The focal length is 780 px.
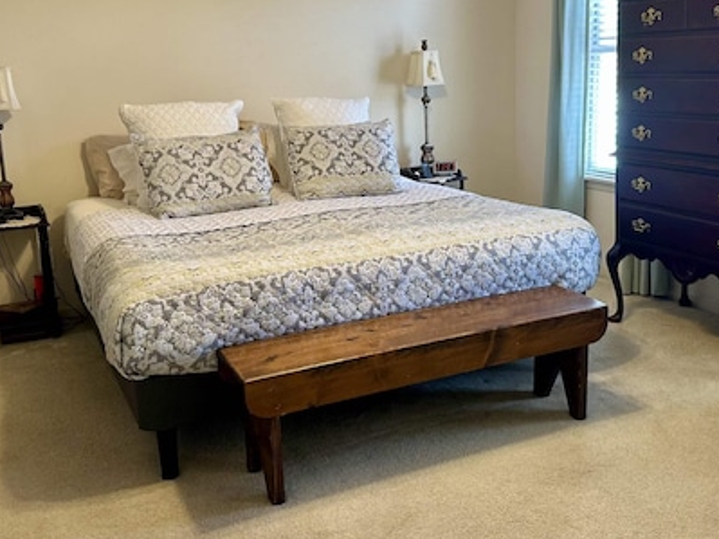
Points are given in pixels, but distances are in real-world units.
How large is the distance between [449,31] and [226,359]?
329 cm

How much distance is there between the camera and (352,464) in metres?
2.73

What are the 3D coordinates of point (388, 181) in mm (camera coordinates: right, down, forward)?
(149, -455, 3980)

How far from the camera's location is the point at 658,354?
359cm

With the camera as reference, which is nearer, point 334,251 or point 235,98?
point 334,251

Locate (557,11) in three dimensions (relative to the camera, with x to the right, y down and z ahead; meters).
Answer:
(1.21, -1.58, 4.66)

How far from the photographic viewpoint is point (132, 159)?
390cm

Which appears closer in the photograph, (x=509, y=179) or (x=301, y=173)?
(x=301, y=173)

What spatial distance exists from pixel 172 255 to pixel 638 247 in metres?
2.29

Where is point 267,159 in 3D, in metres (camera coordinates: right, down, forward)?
(-0.50, -0.60, 4.24)

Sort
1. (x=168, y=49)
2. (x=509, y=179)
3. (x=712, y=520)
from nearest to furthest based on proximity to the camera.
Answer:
1. (x=712, y=520)
2. (x=168, y=49)
3. (x=509, y=179)

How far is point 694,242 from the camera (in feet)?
11.6

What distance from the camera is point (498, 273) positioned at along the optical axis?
305cm

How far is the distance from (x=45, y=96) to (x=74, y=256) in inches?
41.5

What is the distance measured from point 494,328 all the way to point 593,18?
108 inches

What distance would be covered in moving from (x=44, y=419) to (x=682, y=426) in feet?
8.05

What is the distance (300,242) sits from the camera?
300cm

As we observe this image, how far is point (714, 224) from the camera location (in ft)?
11.2

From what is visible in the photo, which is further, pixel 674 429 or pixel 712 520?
pixel 674 429

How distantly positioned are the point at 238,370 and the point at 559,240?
1.48m

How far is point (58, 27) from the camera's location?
4100mm

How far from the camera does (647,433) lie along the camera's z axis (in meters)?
2.86

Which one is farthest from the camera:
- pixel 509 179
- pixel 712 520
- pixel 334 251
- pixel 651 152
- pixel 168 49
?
pixel 509 179
